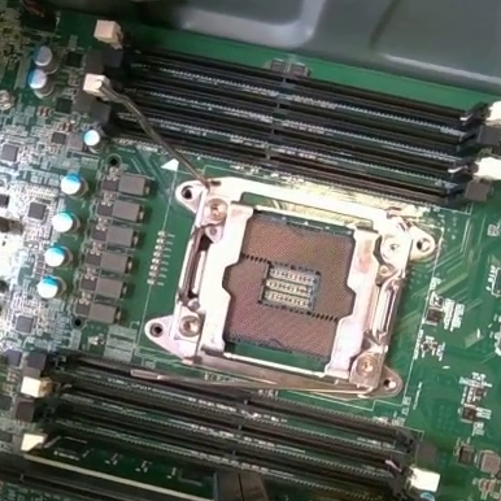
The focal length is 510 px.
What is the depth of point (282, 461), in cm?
20.0
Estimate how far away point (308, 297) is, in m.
0.202
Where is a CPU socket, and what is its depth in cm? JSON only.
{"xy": [292, 282], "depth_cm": 20.3}
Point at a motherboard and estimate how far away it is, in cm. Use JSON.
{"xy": [335, 284], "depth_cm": 20.0}
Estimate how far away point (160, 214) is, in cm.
20.6
